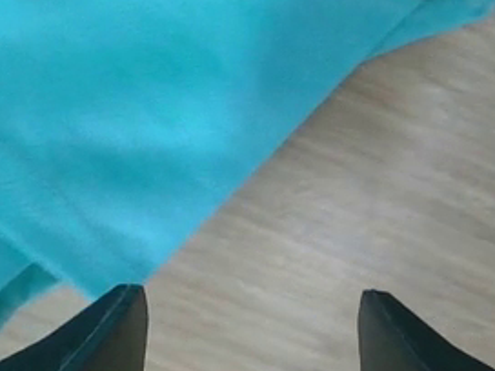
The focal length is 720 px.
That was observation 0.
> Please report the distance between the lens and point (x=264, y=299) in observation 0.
The depth is 23.9cm.
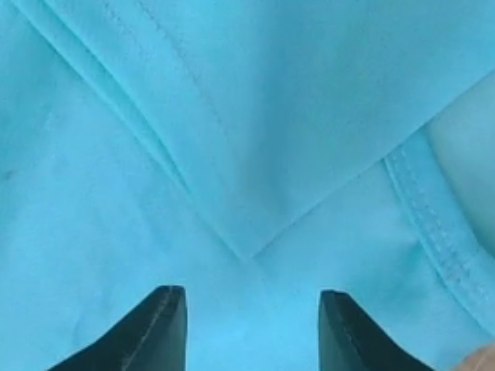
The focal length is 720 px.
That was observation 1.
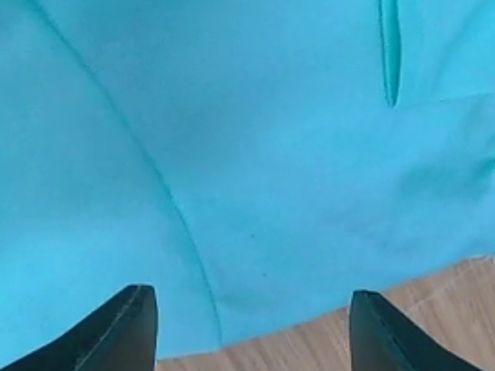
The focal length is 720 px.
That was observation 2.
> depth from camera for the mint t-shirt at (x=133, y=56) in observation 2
Estimated at 23.2cm.
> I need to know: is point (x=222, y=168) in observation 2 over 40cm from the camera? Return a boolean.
False
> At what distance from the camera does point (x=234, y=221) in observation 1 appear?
20.5cm.
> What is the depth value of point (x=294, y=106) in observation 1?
19.7cm or so.
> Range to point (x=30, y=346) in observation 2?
That's 24.0cm.
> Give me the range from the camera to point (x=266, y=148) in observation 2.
About 25.4cm.
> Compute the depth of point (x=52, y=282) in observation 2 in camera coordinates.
Somewhere near 23.9cm.
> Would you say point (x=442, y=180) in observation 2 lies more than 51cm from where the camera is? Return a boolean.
False
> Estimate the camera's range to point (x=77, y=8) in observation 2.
I'd estimate 22.3cm.
